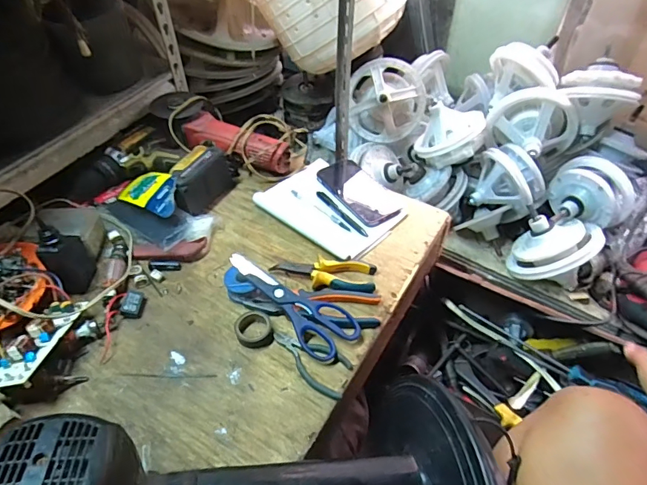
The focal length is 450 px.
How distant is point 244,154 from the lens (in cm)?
81.0

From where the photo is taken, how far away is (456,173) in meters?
0.916

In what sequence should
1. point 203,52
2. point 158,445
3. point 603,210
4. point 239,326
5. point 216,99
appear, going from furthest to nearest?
point 216,99 > point 203,52 > point 603,210 > point 239,326 > point 158,445

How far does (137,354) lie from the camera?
606mm

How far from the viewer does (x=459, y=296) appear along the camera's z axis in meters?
0.871

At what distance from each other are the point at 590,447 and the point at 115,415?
527 millimetres

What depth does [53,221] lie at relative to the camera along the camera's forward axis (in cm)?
67.3

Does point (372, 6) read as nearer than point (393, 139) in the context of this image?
Yes

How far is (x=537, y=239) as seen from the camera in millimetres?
820

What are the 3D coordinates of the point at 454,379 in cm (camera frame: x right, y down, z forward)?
(23.8, 24.8, 81.1)

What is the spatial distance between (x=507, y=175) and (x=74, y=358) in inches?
31.08

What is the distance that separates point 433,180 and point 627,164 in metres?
0.389

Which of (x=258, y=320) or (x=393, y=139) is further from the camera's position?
(x=393, y=139)

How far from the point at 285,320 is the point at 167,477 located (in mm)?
247

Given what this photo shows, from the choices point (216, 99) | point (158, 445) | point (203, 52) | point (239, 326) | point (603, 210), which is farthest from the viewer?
point (216, 99)

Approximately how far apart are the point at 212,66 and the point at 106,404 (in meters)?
0.735

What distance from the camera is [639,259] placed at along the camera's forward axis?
80.7cm

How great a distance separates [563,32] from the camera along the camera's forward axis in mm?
1142

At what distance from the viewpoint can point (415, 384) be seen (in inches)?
21.52

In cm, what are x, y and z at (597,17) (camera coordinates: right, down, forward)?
(61.8, -50.8, 101.1)

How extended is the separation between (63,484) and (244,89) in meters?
0.932

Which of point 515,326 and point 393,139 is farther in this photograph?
point 393,139

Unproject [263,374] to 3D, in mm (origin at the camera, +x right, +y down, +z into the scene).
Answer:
(-78, 172, 585)
